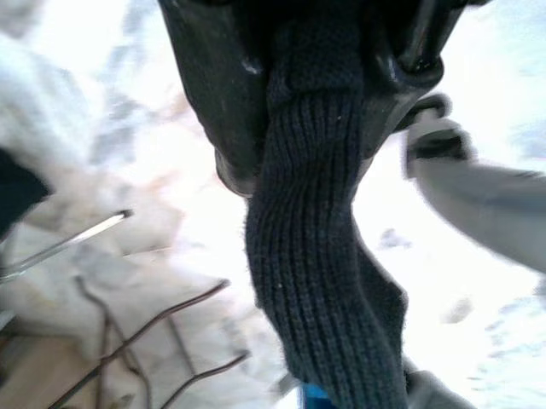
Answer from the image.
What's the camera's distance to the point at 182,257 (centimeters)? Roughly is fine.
I'd say 114 cm.
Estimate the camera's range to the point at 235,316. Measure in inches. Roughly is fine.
Looks like 50 in.
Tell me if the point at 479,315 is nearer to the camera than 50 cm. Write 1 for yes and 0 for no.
0
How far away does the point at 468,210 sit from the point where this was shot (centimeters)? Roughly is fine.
The point at 468,210 sits about 33 cm away.
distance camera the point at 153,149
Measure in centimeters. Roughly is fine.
96 cm.
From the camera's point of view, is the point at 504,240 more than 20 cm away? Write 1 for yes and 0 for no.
1
